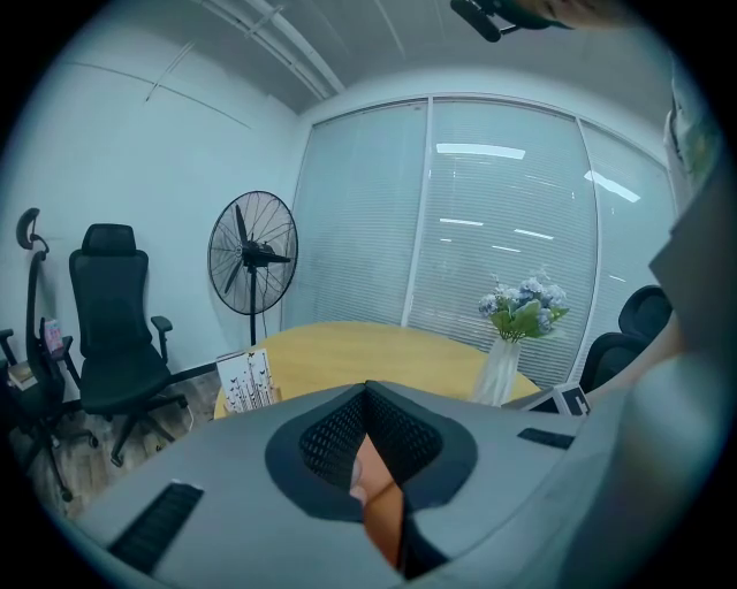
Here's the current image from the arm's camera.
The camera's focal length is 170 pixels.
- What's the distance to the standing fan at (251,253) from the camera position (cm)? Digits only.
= 95.8
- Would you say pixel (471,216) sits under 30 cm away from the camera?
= Nope
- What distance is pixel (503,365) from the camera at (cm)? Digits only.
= 25.3
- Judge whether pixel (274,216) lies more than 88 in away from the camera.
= Nope
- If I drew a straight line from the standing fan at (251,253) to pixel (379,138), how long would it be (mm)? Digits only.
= 1206
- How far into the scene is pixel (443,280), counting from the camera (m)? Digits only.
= 0.931
